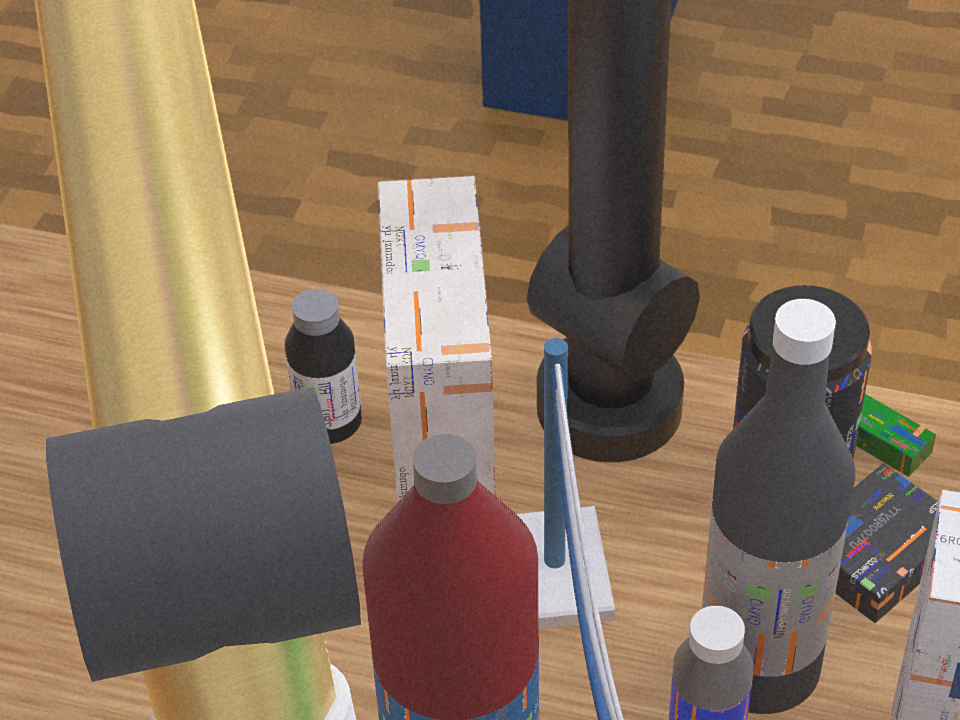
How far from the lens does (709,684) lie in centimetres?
111.0

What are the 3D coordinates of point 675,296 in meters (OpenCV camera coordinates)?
(0.124, -0.040, 1.263)

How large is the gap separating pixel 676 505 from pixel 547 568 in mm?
107

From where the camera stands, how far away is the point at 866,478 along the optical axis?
1289mm

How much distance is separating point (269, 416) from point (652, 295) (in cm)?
63.5

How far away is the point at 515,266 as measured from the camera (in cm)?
271.9

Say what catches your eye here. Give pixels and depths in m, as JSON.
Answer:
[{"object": "bottle", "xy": [325, 361], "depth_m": 1.300}]

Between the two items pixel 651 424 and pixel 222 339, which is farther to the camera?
pixel 651 424

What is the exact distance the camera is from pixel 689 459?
4.397 ft

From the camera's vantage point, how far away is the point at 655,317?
1.257m

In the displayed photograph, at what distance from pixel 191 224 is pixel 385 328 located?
1.529ft

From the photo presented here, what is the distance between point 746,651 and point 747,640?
3.0 cm

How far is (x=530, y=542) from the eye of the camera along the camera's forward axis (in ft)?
3.260

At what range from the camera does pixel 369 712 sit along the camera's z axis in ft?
3.967

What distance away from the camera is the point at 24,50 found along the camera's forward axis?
3.072 m

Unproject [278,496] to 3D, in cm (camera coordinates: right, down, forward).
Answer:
(-6.2, 4.2, 61.7)

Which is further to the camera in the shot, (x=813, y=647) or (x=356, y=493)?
(x=356, y=493)

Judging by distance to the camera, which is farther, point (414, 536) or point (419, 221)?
point (419, 221)
